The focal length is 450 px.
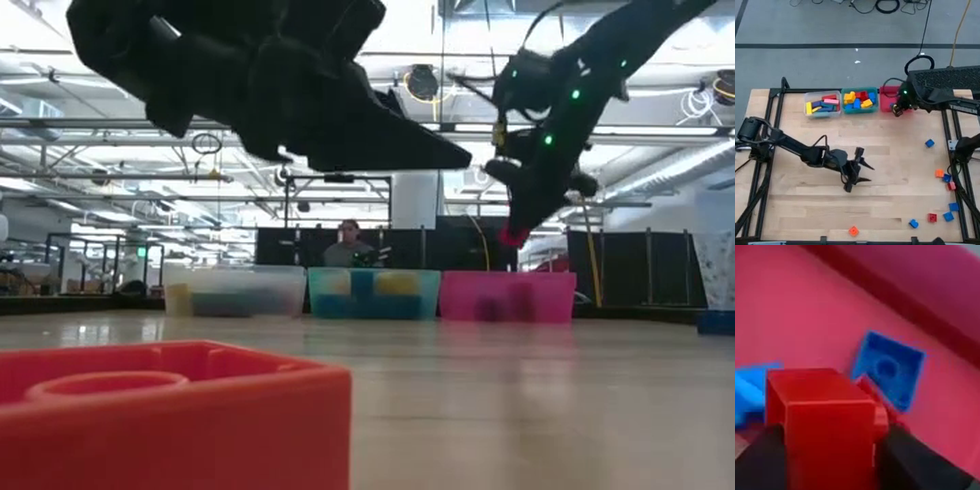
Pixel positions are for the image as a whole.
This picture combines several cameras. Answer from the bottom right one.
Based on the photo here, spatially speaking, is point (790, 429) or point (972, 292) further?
point (972, 292)

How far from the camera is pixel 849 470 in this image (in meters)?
0.092

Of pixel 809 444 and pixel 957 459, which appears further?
pixel 957 459

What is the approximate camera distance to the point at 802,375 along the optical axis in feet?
0.380

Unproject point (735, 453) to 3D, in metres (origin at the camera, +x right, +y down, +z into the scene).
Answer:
(-0.060, 0.042, 0.212)

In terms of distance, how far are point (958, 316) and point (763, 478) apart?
0.174 metres

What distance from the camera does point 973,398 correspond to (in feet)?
0.821

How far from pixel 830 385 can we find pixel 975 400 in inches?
6.35

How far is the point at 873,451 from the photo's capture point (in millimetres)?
98

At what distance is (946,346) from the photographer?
25.2 centimetres

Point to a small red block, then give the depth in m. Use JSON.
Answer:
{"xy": [817, 425], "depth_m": 0.088}

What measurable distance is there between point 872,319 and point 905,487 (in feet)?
0.566

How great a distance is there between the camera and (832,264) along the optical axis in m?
0.247

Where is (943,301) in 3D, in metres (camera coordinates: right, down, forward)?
(0.041, -0.032, 0.225)

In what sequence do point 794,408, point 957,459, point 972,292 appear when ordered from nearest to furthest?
point 794,408, point 972,292, point 957,459

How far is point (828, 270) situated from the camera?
0.249 meters

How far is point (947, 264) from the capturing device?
8.03 inches

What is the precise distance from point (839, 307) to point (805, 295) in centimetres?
2.0
